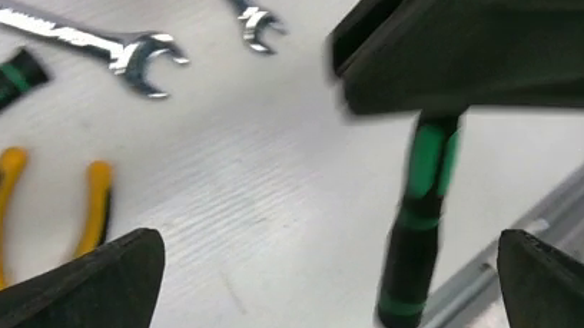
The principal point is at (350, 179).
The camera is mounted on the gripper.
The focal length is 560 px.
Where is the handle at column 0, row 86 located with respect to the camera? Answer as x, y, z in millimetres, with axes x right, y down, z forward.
[-155, -41, 245]
